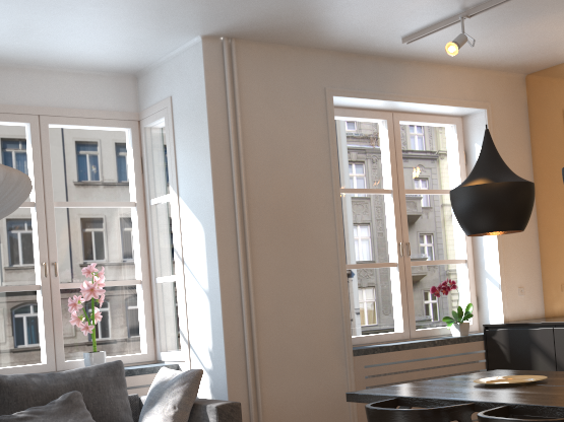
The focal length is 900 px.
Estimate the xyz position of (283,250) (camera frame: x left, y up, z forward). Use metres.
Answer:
(-0.01, -0.25, 5.63)

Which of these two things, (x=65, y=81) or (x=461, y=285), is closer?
(x=65, y=81)

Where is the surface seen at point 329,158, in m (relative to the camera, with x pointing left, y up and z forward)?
(-0.31, 0.34, 5.92)

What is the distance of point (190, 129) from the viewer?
564 centimetres

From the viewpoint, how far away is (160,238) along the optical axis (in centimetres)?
3164

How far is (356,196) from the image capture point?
199ft

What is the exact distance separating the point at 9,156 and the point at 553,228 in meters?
51.5

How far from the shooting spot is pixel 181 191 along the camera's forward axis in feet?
18.9

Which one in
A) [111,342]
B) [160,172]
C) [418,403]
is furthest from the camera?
[111,342]

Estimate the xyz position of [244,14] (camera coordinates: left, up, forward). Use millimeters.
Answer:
(209, 1101, 5169)

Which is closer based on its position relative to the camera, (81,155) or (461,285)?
(461,285)

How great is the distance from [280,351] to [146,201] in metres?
1.46

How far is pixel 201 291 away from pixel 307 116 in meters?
1.33

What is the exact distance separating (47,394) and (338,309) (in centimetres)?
190

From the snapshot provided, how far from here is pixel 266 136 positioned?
5.67 m

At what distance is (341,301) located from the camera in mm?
5812

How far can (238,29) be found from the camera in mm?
5437

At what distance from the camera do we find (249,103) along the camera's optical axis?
5.63 meters

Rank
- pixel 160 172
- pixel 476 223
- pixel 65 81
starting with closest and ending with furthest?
pixel 476 223
pixel 65 81
pixel 160 172

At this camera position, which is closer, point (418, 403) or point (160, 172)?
point (418, 403)

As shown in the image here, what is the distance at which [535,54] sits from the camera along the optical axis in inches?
254

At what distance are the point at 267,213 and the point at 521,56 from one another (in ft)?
7.56

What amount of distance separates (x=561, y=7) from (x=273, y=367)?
2.78 metres
